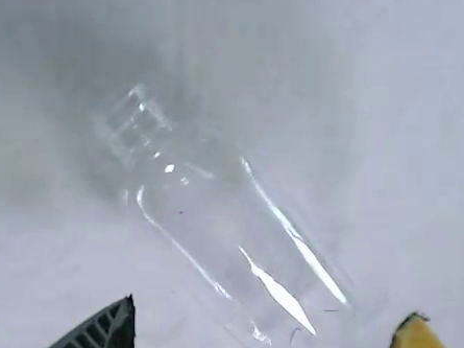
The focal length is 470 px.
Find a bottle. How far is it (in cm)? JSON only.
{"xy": [187, 181], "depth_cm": 16.2}
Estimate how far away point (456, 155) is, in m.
0.22
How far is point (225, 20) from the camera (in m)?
0.16
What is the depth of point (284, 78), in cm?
17.2
